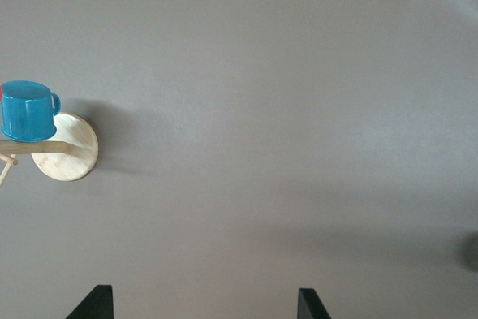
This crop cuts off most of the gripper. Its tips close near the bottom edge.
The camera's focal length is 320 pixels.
the blue cup forward separation from the fingertips along the tool axis	30 cm
claw alignment to the blue cup	left: 27 cm and up: 15 cm
